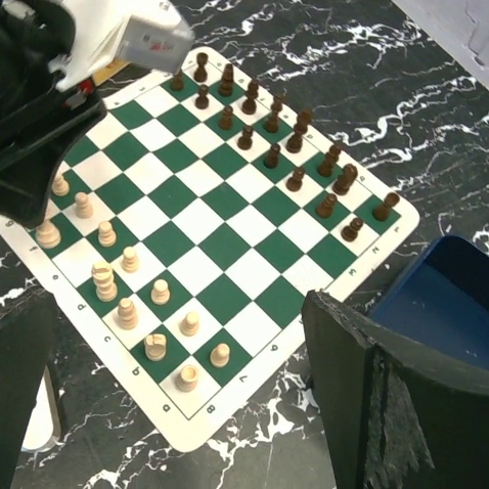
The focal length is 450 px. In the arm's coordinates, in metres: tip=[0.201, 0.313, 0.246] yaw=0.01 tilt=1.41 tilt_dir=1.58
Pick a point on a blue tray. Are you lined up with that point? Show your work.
Blue tray: at (456, 304)
Where the gripper would land if lowered vertically: (169, 419)
Error right in the image: about 0.264 m
Error up in the image: about 0.101 m
Image right, in the arm's axes = (cos(yaw), sin(yaw)) = (cos(0.01), sin(0.01)) = (1.000, 0.010)
Image up, in the arm's axes = (-sin(yaw), cos(yaw)) = (-0.010, 1.000)
Move = error right * image right + error up * image up = 0.264 * (1.000, 0.010) + 0.101 * (-0.010, 1.000) = (0.263, 0.104) m
Target = tip + move = (0.201, 0.313) + (0.263, 0.104) = (0.464, 0.417) m
Length of the move = sqrt(0.263^2 + 0.104^2) = 0.283 m
Lined up (within 0.02 m)? 0.283 >= 0.02, so no
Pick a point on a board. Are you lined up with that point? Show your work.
Board: at (227, 233)
Where the gripper would land if lowered vertically: (169, 419)
Error right in the image: about 0.051 m
Error up in the image: about 0.169 m
Image right, in the arm's axes = (cos(yaw), sin(yaw)) = (cos(0.01), sin(0.01)) = (1.000, 0.010)
Image up, in the arm's axes = (-sin(yaw), cos(yaw)) = (-0.010, 1.000)
Move = error right * image right + error up * image up = 0.051 * (1.000, 0.010) + 0.169 * (-0.010, 1.000) = (0.049, 0.170) m
Target = tip + move = (0.201, 0.313) + (0.049, 0.170) = (0.250, 0.483) m
Length of the move = sqrt(0.049^2 + 0.170^2) = 0.177 m
Lined up (within 0.02 m)? 0.177 >= 0.02, so no
